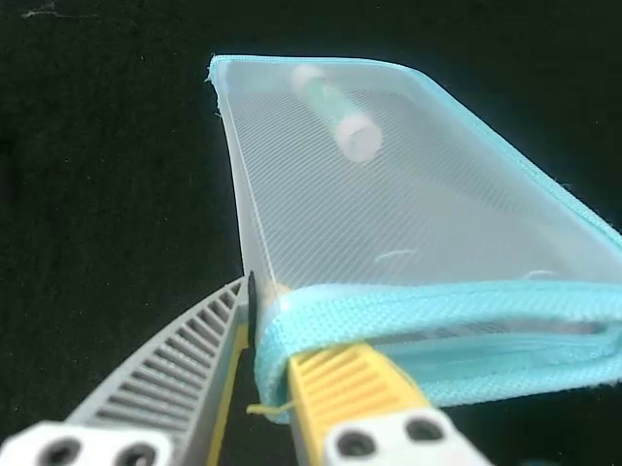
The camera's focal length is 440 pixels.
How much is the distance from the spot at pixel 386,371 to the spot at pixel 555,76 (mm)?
291 mm.
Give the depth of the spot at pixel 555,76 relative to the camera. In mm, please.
302 mm.
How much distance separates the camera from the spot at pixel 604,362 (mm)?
142 mm.
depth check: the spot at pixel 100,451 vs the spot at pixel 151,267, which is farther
The spot at pixel 151,267.
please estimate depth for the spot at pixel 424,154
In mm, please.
257 mm.
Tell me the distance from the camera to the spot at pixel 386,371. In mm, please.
96 mm.
